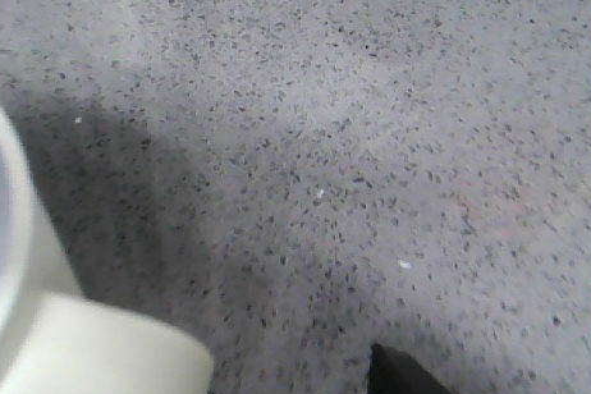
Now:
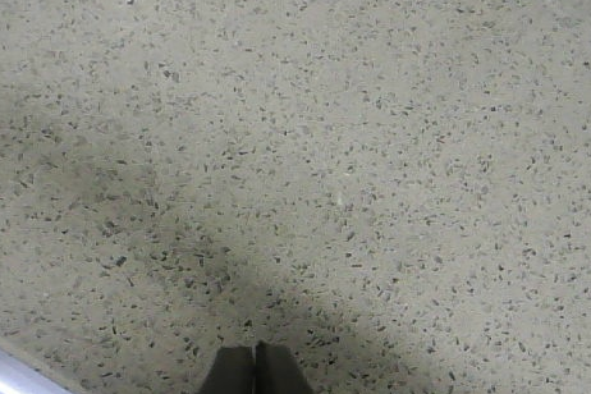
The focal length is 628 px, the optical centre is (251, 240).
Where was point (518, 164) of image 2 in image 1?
out of view
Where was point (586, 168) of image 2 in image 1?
out of view
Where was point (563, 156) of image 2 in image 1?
out of view
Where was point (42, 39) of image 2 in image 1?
out of view
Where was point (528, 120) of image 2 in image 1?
out of view
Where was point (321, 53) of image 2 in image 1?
out of view
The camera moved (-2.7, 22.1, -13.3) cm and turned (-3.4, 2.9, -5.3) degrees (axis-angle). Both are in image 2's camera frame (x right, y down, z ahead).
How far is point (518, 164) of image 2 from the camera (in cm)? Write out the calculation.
Match in image 1: out of view, so can't triangulate
Depth by eye: about 25.3 cm
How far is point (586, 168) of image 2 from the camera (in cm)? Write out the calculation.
Match in image 1: out of view, so can't triangulate
Depth by eye: about 25.6 cm
